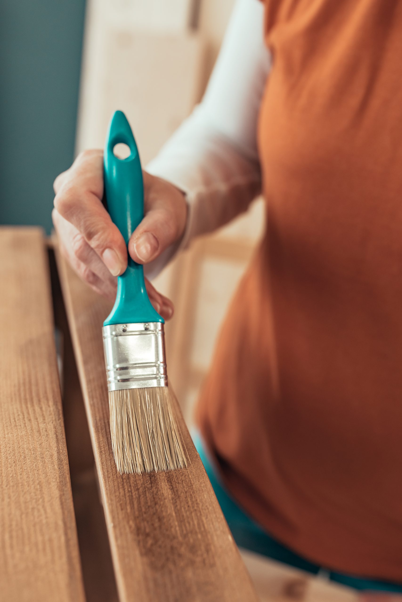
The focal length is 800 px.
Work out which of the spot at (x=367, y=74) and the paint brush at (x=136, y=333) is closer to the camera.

The paint brush at (x=136, y=333), I think.

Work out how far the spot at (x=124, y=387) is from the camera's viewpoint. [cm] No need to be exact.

I'd say 46 cm.

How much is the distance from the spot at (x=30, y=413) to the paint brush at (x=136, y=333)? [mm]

75 mm or so.

